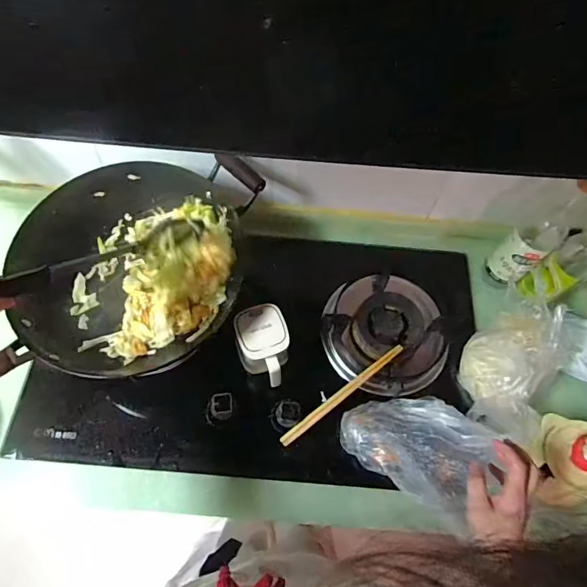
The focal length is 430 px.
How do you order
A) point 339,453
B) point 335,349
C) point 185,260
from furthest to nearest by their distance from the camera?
point 335,349 > point 339,453 > point 185,260

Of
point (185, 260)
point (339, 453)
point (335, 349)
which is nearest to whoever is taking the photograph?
point (185, 260)

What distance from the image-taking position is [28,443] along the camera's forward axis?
66.1 cm

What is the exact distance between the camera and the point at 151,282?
2.092ft

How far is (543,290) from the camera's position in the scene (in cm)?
72.8

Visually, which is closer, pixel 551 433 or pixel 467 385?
pixel 551 433

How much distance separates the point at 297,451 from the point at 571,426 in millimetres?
403

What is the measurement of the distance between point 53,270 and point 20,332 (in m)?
0.119

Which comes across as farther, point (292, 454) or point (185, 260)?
point (292, 454)

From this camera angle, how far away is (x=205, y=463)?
2.231 feet

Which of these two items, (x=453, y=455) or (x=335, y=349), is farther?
(x=335, y=349)

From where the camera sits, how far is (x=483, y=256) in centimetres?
81.7

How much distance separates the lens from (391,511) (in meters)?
0.647

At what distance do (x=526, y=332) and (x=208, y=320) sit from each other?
1.642ft

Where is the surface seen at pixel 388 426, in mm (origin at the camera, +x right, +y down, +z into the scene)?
(144, 202, 647)

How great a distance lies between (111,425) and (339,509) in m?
0.391

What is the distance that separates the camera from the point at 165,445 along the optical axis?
68.5 centimetres

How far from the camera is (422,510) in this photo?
62.5 cm

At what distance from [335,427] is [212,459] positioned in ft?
0.670

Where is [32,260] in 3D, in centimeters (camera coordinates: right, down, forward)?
(-39.4, -5.0, 64.6)

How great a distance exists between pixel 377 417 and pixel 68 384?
0.499 meters

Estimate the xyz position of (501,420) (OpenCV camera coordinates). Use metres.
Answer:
(0.316, 0.193, 0.650)

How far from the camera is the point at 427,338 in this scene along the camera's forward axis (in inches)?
29.05
